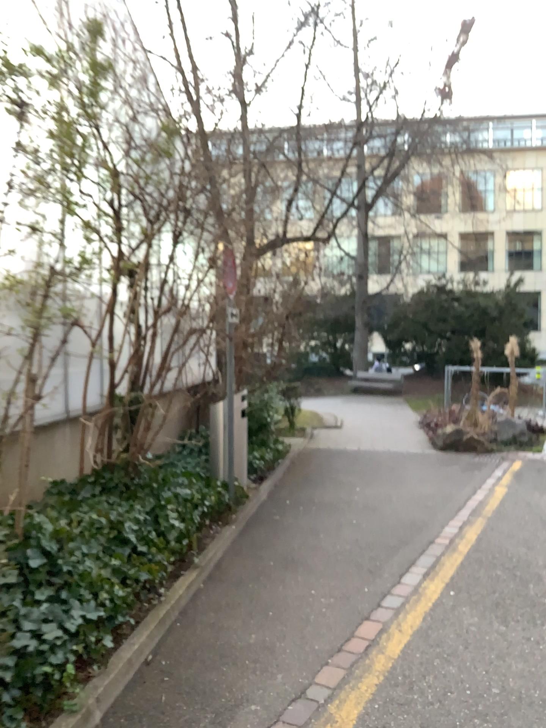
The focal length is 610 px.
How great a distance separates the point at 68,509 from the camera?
3.81 m

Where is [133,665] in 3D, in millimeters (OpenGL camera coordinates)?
(-628, -1406, -2770)

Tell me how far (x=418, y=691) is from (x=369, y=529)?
86.3 inches

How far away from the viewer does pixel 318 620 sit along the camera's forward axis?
3344mm

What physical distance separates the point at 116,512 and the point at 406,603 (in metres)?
1.86

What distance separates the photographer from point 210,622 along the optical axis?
129 inches

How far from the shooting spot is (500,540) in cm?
459

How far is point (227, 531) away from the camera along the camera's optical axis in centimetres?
465

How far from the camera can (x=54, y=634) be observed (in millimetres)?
2494

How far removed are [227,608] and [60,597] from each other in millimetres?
1071

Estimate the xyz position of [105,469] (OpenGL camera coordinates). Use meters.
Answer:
(-1.23, -0.84, -4.50)

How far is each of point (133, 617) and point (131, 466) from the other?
164 cm

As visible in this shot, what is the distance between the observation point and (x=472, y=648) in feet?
10.00

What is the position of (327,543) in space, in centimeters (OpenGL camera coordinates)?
(41, -140, -456)

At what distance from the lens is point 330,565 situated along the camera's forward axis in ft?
13.5

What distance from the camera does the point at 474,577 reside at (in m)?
3.94
